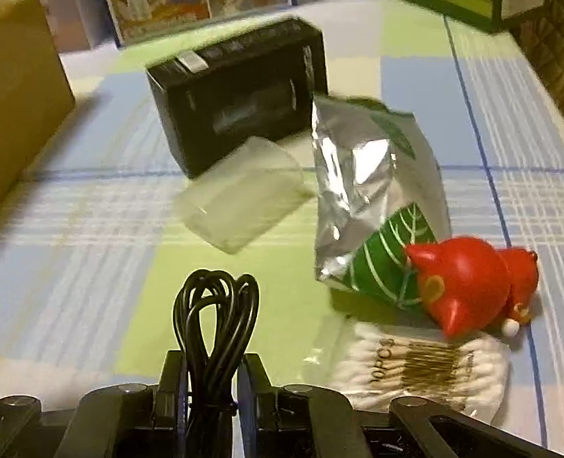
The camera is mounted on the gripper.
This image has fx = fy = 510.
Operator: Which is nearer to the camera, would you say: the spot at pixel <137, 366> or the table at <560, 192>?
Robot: the spot at pixel <137, 366>
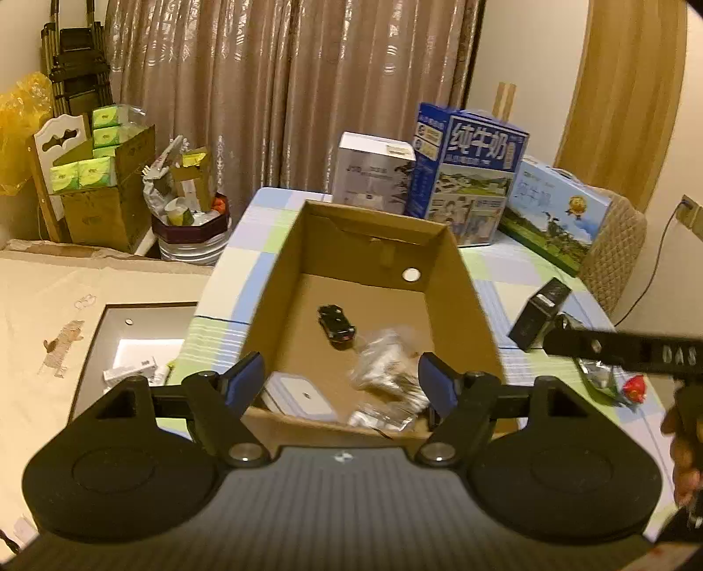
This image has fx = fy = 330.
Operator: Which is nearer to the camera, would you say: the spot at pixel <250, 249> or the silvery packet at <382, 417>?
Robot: the silvery packet at <382, 417>
